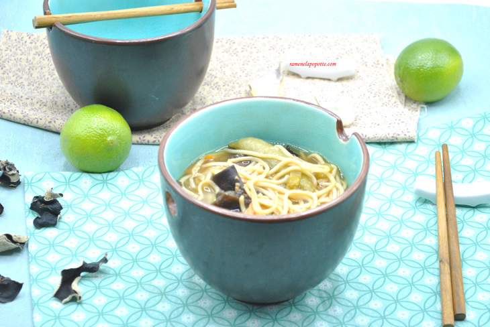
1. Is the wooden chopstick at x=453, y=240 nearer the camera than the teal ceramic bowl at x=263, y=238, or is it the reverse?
the teal ceramic bowl
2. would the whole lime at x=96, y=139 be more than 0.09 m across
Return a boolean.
false
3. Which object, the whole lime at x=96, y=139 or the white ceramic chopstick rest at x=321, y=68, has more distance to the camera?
the white ceramic chopstick rest
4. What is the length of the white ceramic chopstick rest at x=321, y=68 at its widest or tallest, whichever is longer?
0.072 m
